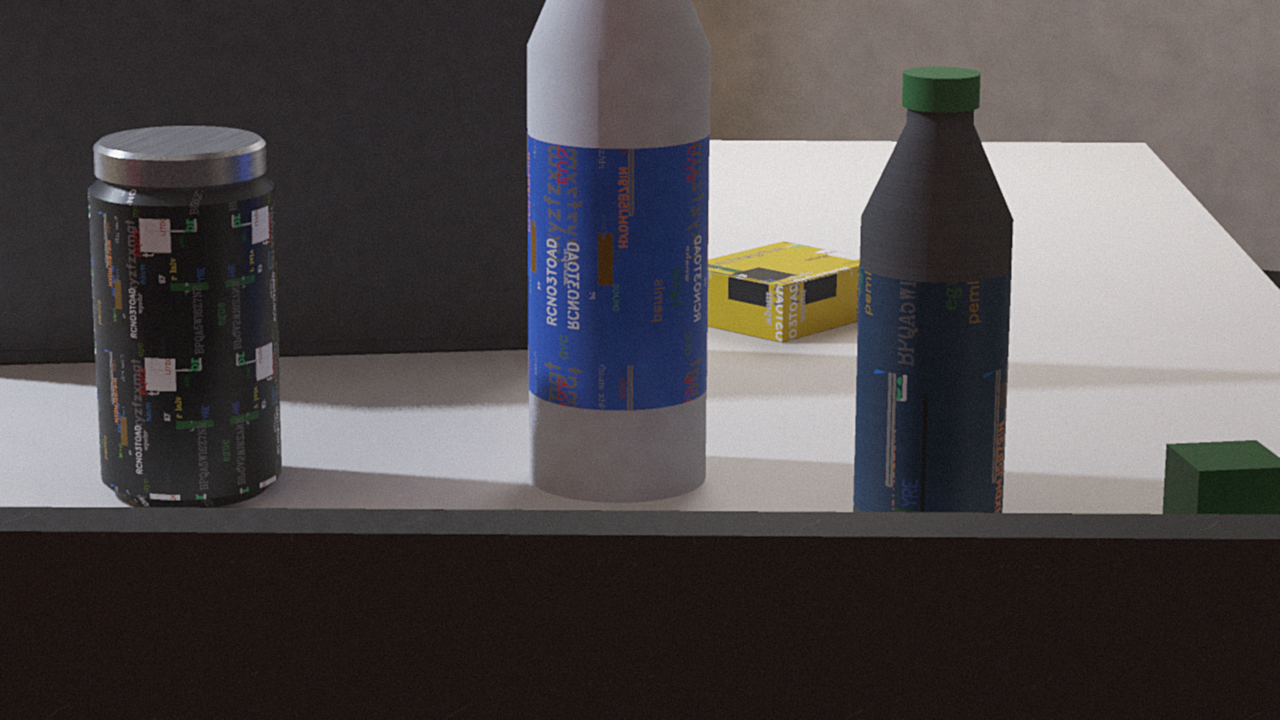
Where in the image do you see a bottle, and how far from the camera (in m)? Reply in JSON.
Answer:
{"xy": [934, 312], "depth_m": 1.097}

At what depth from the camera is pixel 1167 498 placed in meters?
1.150

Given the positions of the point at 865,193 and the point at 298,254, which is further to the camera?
the point at 865,193

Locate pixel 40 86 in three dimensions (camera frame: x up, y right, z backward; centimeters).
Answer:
(12.8, -28.2, -134.5)

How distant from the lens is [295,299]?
141.1 centimetres

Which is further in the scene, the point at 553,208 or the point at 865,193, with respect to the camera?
the point at 865,193

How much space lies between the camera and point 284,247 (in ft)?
4.586

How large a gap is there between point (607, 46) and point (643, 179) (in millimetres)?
56

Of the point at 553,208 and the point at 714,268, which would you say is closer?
the point at 553,208

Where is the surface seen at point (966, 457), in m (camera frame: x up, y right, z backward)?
(-0.038, 0.127, -1.114)

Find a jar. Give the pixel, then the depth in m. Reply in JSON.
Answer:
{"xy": [185, 316], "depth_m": 1.157}

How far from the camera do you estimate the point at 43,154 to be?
1.360m

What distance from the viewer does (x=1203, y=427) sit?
4.299 ft

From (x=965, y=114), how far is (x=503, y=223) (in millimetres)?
365

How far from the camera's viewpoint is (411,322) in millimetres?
1425

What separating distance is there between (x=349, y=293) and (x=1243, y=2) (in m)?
3.422

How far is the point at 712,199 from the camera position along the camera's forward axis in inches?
71.31

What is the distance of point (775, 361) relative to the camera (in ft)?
4.664

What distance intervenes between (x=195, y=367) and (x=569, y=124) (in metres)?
0.181
